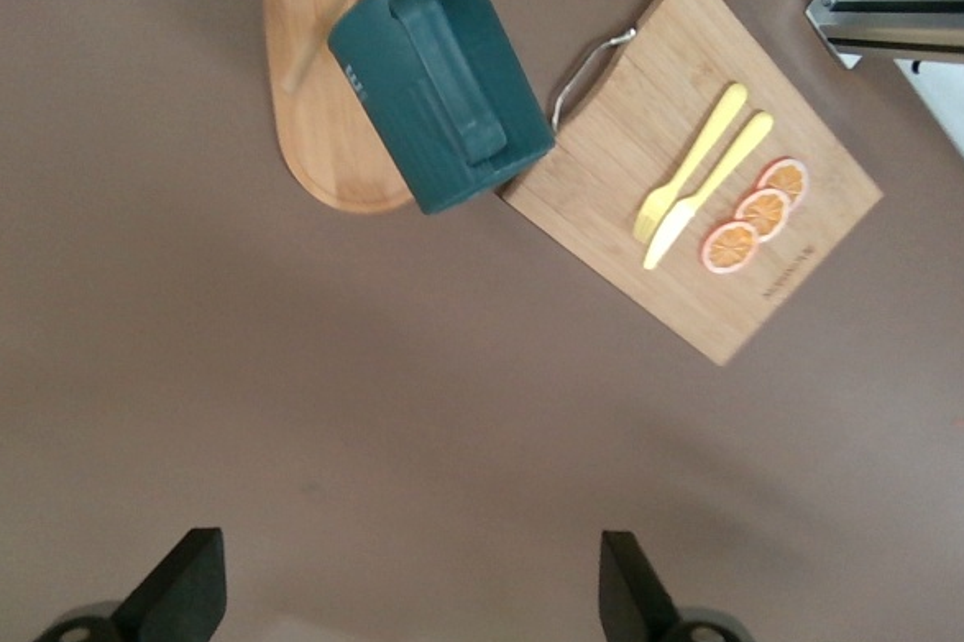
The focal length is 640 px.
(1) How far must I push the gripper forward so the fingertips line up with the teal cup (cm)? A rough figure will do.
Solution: 11cm
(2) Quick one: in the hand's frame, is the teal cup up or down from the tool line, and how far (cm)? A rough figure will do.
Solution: 17cm up
